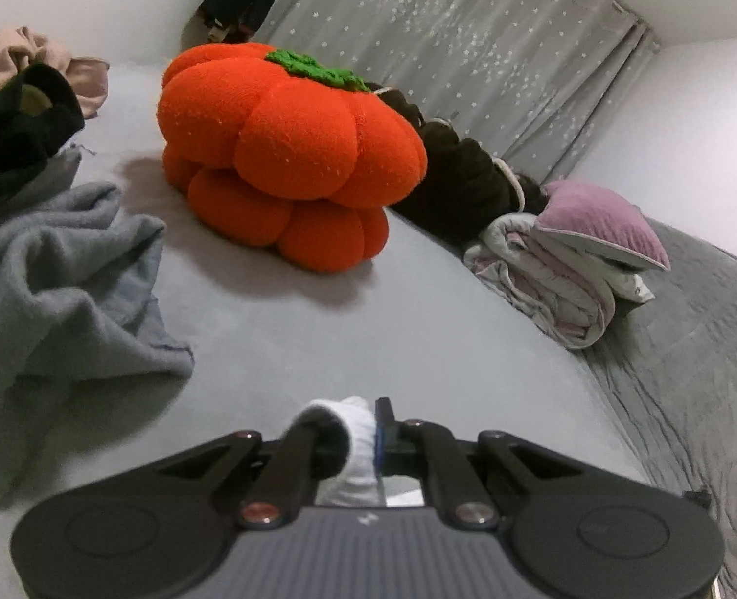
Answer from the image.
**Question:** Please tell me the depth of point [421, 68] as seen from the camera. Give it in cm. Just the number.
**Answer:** 208.3

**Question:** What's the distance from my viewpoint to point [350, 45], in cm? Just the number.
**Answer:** 204.9

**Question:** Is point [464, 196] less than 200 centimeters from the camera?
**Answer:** yes

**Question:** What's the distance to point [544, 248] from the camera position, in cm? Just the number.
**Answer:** 88.9

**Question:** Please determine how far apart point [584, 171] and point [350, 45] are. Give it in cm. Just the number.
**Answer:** 181.0

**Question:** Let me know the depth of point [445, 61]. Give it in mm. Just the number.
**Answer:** 2042

